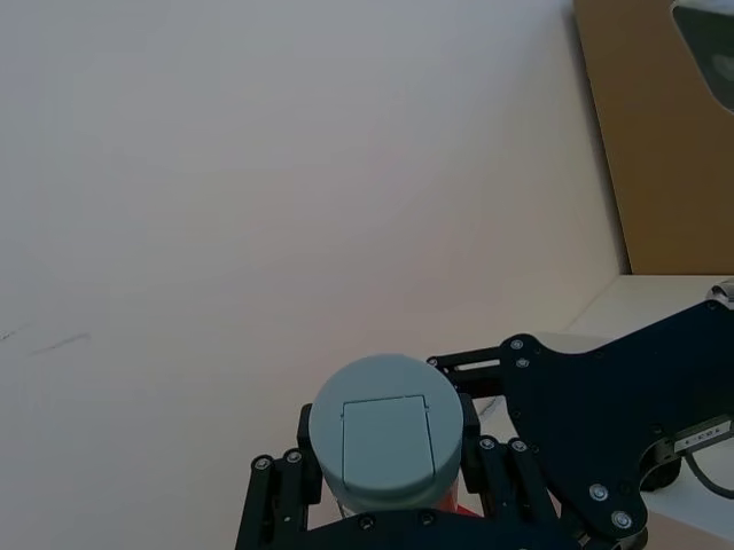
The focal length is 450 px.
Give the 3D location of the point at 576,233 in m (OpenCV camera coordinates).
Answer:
(0.361, -0.061, 0.785)

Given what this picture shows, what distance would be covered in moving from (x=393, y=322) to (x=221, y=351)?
209 mm

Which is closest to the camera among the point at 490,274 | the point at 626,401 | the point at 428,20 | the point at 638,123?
the point at 626,401

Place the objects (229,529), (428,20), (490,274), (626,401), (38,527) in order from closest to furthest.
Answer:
(626,401) < (38,527) < (229,529) < (428,20) < (490,274)

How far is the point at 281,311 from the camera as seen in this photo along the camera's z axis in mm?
466

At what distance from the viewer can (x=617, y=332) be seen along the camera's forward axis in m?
0.700

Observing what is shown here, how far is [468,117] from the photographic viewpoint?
2.049ft

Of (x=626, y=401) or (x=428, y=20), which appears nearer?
(x=626, y=401)

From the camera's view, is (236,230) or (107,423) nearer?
(107,423)

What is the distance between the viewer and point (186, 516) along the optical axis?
15.93 inches

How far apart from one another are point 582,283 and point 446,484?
73.3 cm

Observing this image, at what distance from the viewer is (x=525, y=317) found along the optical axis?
0.702 meters

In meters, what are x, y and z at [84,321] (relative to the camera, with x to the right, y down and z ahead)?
(-0.232, 0.043, 0.365)

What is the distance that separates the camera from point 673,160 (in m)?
0.709

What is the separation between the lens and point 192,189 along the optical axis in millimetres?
416

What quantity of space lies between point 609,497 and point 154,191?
1.293ft

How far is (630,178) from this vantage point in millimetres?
771

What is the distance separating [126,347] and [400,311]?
11.85 inches

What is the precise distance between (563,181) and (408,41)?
14.58 inches

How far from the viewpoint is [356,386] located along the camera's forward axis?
16.4 cm

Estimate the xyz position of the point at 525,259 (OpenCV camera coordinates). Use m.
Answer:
(0.243, -0.014, 0.701)

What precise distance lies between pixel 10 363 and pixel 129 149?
0.192 m

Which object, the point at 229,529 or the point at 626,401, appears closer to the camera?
the point at 626,401
